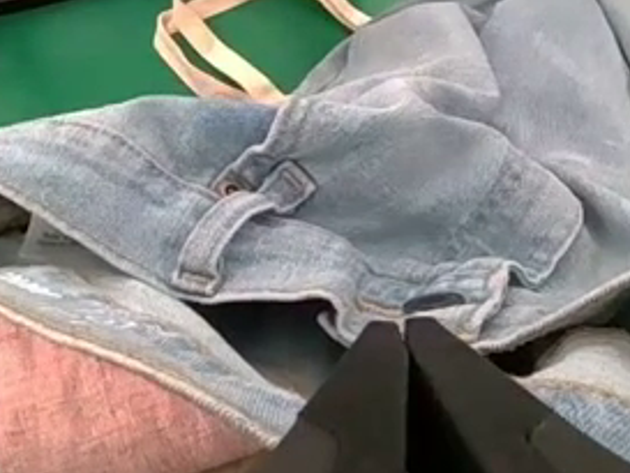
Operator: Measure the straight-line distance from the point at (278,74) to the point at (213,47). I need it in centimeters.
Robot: About 7.2 cm
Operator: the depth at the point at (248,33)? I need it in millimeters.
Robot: About 738 mm
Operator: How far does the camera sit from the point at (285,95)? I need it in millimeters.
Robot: About 690 mm
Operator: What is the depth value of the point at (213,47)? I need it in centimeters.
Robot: About 72.3 cm
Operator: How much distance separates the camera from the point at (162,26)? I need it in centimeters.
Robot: About 75.7 cm
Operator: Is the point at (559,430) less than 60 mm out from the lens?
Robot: No
